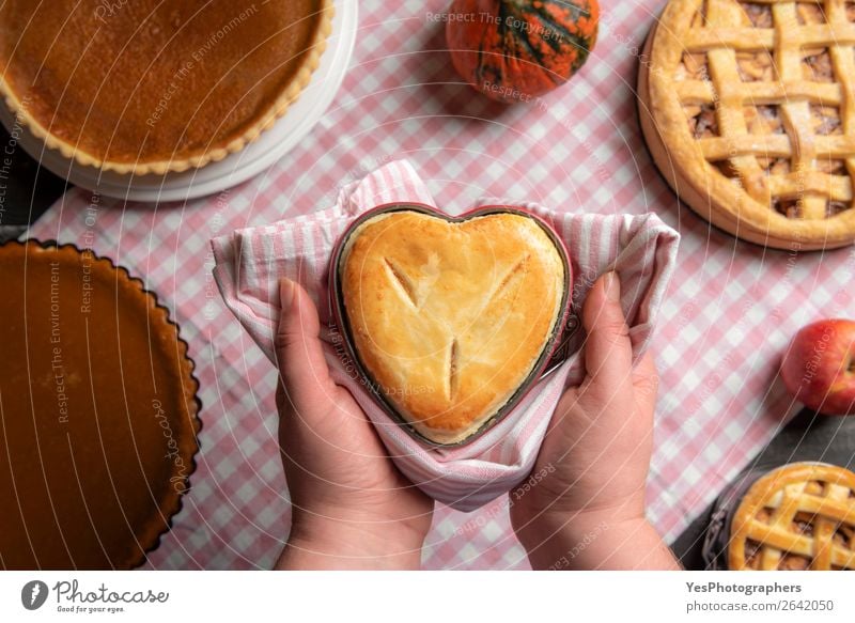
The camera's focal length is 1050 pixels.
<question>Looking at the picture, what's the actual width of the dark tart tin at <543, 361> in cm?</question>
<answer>12.5 cm</answer>
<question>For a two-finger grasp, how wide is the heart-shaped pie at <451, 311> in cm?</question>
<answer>11.2 cm</answer>
